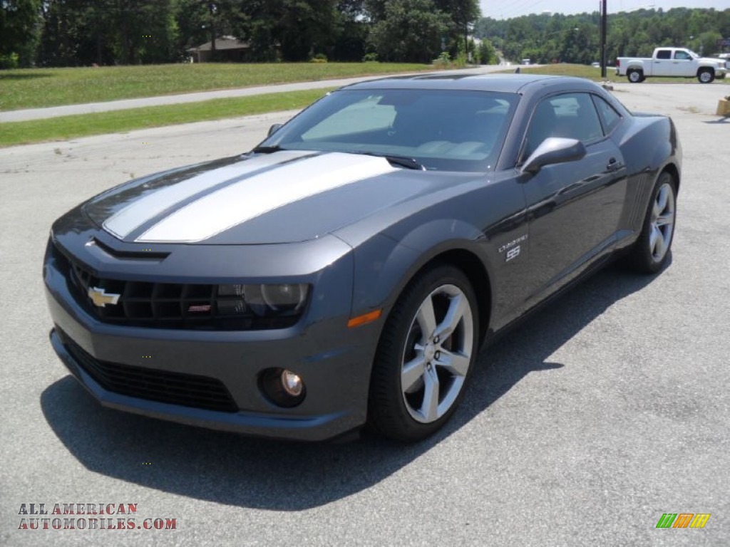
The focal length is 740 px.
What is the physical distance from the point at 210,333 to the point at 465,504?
3.53 feet

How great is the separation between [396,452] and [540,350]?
4.54ft

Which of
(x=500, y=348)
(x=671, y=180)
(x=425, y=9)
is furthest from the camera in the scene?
(x=425, y=9)

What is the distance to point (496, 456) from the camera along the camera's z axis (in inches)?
115

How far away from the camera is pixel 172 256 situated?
104 inches

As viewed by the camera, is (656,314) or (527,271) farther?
(656,314)

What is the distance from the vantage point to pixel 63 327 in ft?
9.99

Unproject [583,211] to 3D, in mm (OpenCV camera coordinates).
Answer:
(1216, -347, 4105)

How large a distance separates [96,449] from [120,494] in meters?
0.38

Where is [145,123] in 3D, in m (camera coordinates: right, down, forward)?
(-5.32, -3.64, 17.91)

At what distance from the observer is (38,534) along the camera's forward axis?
97.2 inches

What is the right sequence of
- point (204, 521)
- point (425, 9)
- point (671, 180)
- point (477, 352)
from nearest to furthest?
point (204, 521) < point (477, 352) < point (671, 180) < point (425, 9)

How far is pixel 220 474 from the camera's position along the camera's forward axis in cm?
281

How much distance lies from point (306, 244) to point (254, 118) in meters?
17.6

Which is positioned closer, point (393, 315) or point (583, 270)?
point (393, 315)

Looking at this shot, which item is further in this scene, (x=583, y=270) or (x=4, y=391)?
(x=583, y=270)

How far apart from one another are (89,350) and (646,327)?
312 centimetres

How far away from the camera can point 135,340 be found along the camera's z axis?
2.63 meters

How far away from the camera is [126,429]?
10.3ft

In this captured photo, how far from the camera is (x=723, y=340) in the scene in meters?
4.11

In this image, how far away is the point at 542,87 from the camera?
417cm

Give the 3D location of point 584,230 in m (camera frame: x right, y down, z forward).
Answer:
(1.24, -0.24, 4.16)

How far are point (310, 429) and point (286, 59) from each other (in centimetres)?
7141
